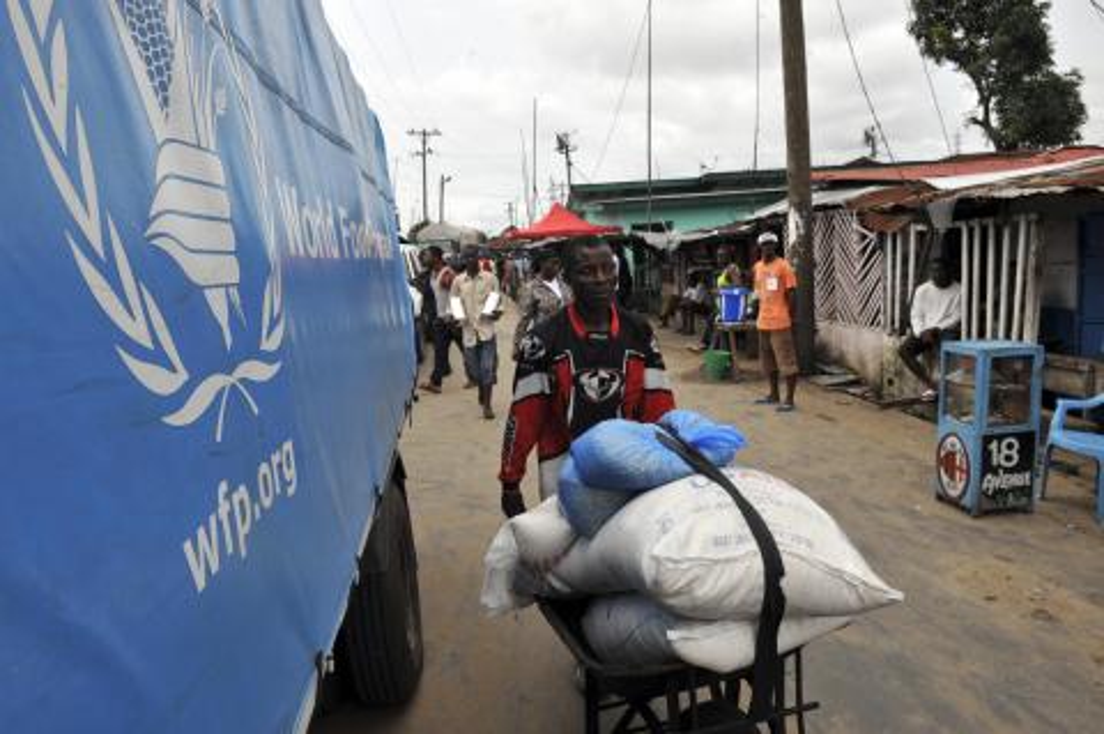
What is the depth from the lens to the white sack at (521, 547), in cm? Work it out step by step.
Opposite edges: (555, 496), (490, 614)
True span across the view ≈ 38.8 cm
Span in the image = √((555 - 490)² + (614 - 496)²) = 135 px
Focal length ≈ 910 px
Distance = focal length × true span / span in the image = 910 × 38.8 / 135 = 261.5 cm
